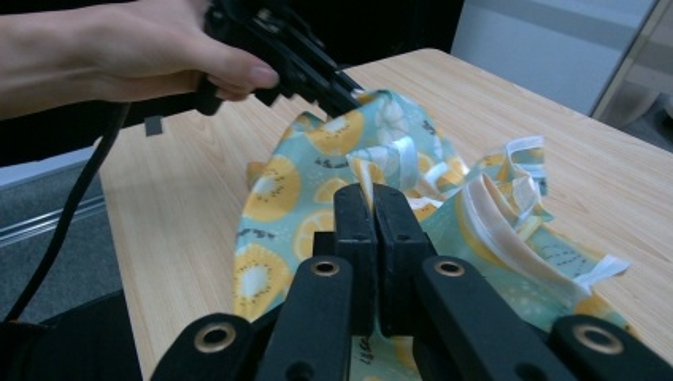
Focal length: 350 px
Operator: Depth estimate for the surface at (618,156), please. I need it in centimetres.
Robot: 41.7 cm.
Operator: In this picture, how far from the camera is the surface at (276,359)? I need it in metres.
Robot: 0.048 m.
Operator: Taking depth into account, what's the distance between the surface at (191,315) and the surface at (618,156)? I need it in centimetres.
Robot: 50.0 cm.
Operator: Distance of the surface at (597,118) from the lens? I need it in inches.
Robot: 50.0 in.
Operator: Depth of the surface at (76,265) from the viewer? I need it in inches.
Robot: 41.1 in.
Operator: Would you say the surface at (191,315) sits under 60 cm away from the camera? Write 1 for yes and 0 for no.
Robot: 1
